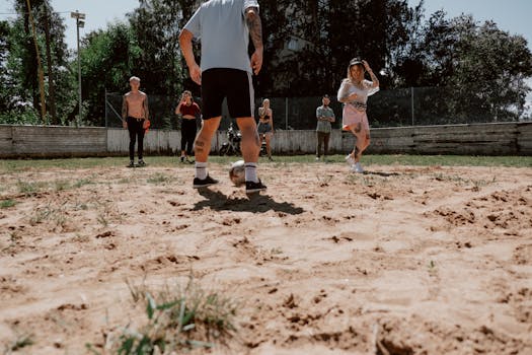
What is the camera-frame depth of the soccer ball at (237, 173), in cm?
467.2
